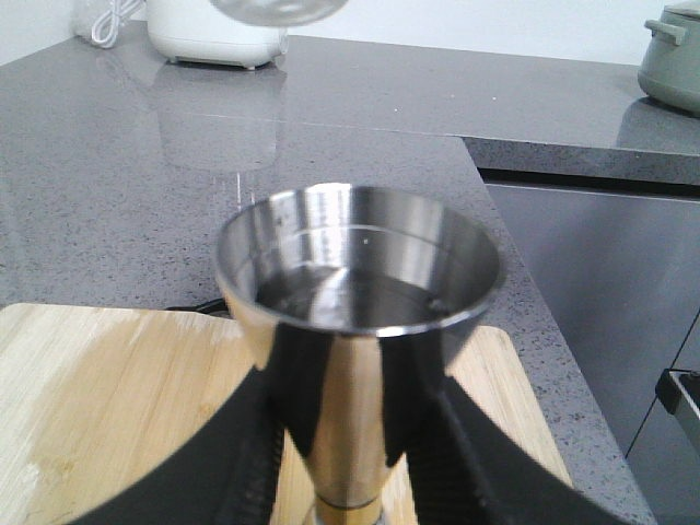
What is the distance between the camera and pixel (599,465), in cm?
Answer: 25.6
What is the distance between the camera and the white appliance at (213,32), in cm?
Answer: 80.6
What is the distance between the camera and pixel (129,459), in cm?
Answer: 21.7
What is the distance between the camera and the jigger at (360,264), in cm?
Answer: 11.4
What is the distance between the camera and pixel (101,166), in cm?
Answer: 50.1
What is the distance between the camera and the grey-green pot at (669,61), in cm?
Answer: 85.5
